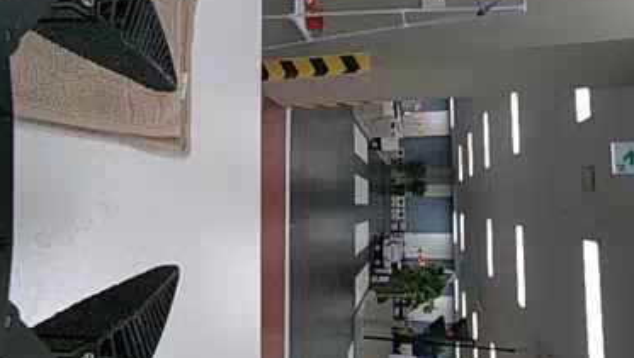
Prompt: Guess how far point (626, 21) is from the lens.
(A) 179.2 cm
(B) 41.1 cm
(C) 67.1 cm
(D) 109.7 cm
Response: A

